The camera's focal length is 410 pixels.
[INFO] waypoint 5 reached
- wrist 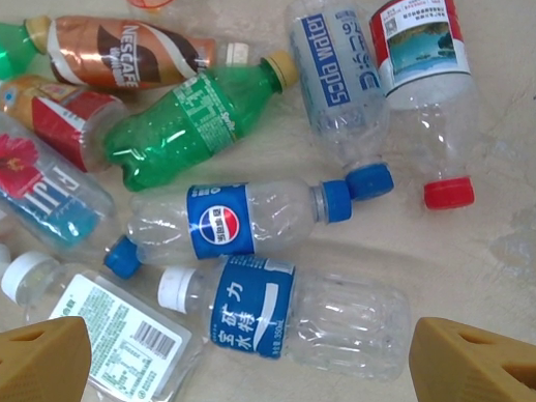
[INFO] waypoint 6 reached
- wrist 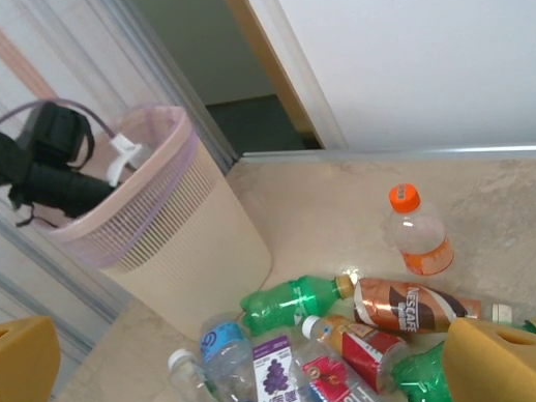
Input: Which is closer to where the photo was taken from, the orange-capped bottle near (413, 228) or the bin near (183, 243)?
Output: orange-capped bottle
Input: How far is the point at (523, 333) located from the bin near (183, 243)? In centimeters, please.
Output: 48.7
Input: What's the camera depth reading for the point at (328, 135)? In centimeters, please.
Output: 94.5
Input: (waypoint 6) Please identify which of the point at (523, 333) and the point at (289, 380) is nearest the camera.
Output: point at (523, 333)
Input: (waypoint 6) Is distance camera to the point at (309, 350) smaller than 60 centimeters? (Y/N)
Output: Y
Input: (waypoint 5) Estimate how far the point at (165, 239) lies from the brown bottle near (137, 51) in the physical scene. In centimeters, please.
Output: 15.5
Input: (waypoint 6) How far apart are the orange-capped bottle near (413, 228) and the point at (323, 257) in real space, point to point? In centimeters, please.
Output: 22.2
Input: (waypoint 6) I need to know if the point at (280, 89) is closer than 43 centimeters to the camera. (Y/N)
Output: N
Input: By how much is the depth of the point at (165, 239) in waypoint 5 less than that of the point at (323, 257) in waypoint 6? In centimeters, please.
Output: 38.3
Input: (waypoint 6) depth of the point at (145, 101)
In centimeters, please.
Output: 89.5
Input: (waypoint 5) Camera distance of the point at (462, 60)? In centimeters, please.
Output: 28.5
